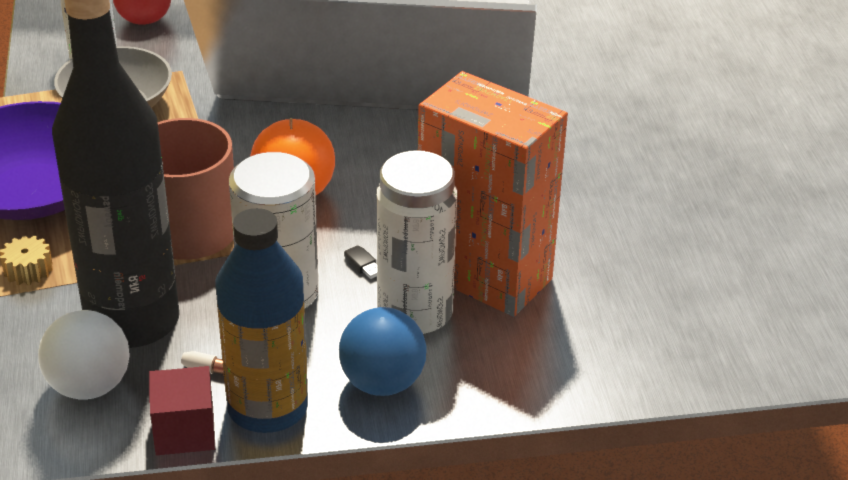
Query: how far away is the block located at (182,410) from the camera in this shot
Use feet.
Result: 3.5 ft
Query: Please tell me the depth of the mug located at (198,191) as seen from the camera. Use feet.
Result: 4.0 ft
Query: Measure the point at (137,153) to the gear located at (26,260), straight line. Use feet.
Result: 0.7 ft
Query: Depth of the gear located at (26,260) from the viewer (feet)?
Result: 4.0 ft
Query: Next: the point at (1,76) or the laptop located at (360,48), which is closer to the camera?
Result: the laptop located at (360,48)
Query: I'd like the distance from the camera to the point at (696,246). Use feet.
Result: 4.2 ft
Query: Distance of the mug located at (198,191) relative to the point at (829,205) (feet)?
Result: 1.8 ft
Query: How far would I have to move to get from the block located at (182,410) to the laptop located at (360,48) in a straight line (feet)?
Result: 1.4 ft
